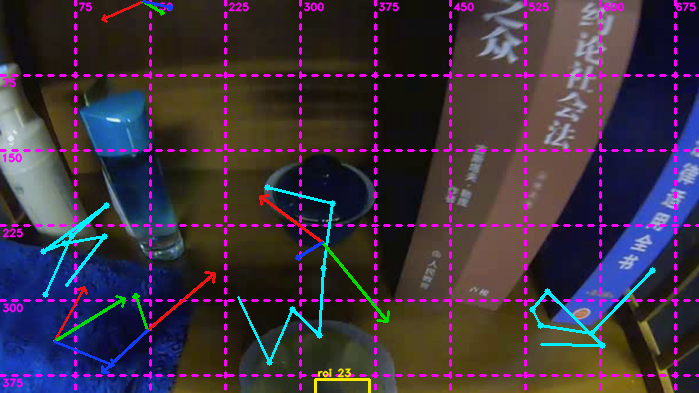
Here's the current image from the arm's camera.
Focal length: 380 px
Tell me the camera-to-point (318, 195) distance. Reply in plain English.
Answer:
About 25.2 cm from the camera.
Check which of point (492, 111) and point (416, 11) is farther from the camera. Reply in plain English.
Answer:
Point (416, 11) is the more distant one.
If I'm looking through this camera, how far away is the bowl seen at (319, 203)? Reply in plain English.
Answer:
24.7 cm from the camera.
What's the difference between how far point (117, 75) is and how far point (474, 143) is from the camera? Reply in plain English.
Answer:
About 11.6 cm further away.
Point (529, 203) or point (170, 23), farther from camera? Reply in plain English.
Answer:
Point (170, 23) is the farther one.
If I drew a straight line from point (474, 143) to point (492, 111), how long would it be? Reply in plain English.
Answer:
Best guess: 1.8 cm.
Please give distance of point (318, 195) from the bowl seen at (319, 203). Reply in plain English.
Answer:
Just about 0.8 cm.
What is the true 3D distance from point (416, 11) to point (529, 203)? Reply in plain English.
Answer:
18.5 cm
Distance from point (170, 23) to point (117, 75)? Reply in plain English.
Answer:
That's roughly 7.4 cm.
